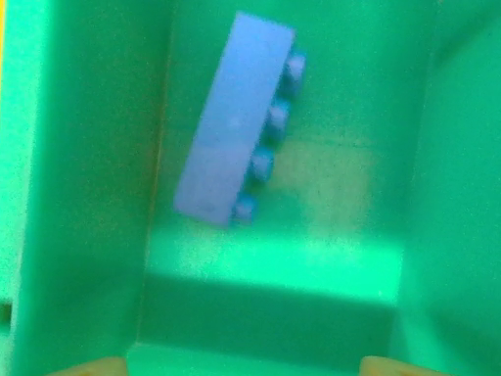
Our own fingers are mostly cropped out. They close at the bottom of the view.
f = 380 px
Input: Relative to the gripper, where exactly is the pale blue brick at pixel (x=234, y=122): left/right, above/below, ahead/behind? (Unit: metres)
Output: 0.003 to the left / 0.050 up / 0.054 forward
Input: Relative to the gripper, where exactly is the green plastic bin at pixel (x=70, y=190): left/right, above/below, ahead/behind? (Unit: metres)
Output: 0.040 to the left / 0.042 up / 0.016 forward
